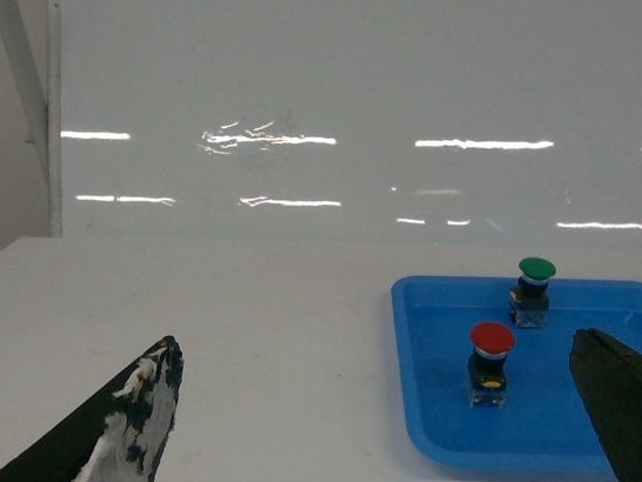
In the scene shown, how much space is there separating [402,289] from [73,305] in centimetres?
40.1

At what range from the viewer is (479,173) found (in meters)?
0.70

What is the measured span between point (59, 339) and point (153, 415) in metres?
0.53

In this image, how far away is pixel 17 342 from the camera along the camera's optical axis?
52.8 cm

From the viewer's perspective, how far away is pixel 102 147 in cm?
73.7

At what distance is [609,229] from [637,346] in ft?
0.84

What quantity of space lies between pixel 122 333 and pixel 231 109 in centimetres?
36.1

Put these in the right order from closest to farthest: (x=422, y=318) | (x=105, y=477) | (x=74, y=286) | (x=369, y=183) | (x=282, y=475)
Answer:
(x=105, y=477)
(x=282, y=475)
(x=422, y=318)
(x=74, y=286)
(x=369, y=183)

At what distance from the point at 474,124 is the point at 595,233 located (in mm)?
249

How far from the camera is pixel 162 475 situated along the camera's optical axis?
1.253ft

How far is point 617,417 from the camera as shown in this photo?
8.5 centimetres

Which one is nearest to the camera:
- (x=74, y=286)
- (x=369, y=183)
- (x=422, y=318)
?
(x=422, y=318)

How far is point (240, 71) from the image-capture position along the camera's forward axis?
2.320 feet

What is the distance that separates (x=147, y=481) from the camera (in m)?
0.08

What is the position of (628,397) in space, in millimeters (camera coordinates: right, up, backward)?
(55, -28, -82)

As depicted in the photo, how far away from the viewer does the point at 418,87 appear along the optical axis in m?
0.69

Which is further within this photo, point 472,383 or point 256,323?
point 256,323

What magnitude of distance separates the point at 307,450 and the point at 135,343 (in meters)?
0.24

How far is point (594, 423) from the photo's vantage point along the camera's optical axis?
0.09 metres

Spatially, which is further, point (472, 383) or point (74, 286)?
point (74, 286)

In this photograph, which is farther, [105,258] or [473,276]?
[105,258]

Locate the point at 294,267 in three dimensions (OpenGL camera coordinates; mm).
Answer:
(-38, -37, -664)

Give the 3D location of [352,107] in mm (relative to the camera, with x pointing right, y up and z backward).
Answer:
(45, 198, -701)
